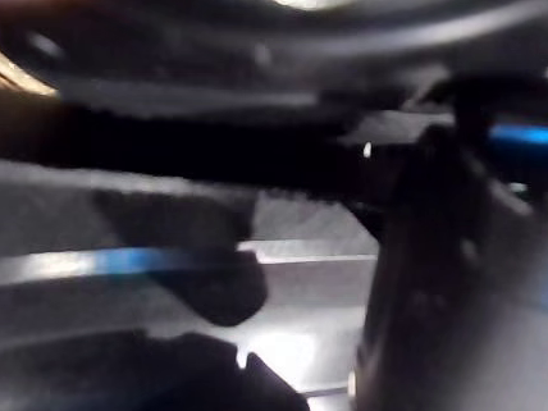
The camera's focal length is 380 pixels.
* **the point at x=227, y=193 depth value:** 9 cm.
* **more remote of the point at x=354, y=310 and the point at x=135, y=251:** The point at x=354, y=310.
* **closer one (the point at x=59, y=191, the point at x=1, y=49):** The point at x=1, y=49.
